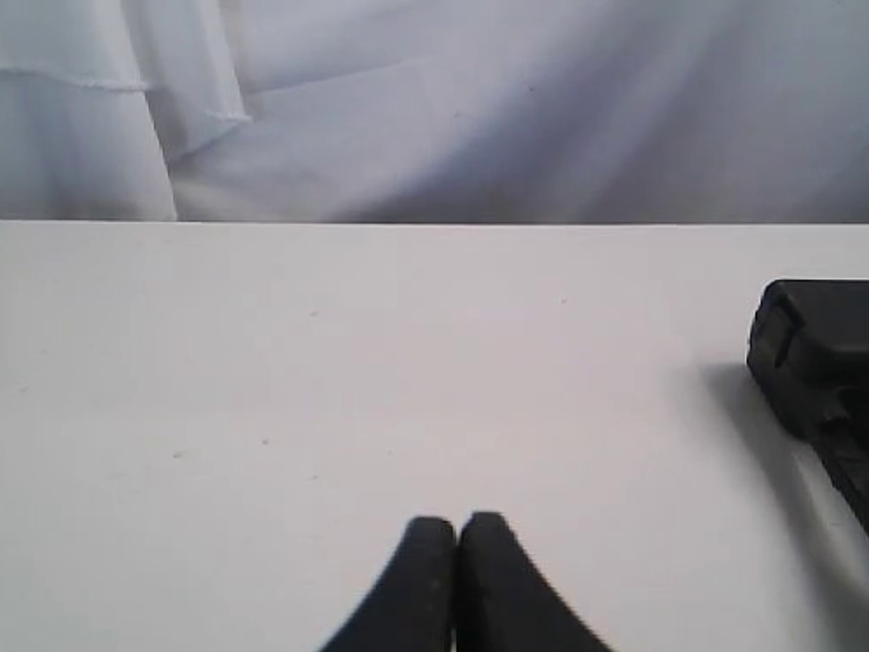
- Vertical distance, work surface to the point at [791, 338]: 2 inches
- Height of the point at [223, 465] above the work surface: 0 inches
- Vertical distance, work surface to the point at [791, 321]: 2 inches
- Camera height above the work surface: 10 inches
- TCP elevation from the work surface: 7 inches
